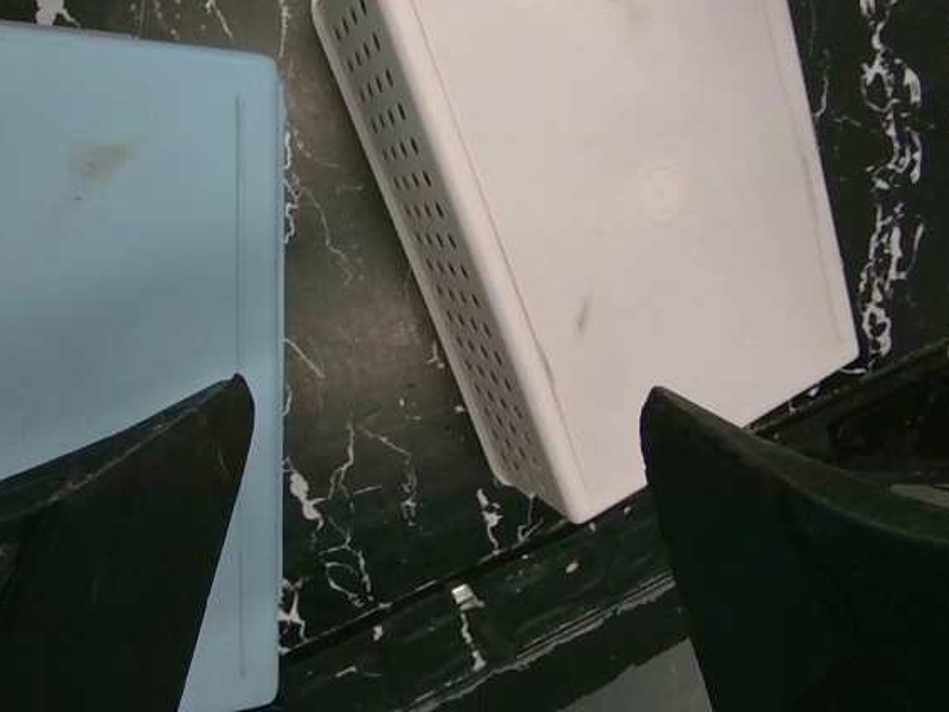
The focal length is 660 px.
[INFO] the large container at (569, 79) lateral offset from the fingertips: 5.0 centimetres right
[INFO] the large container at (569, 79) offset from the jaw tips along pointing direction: 17.1 centimetres
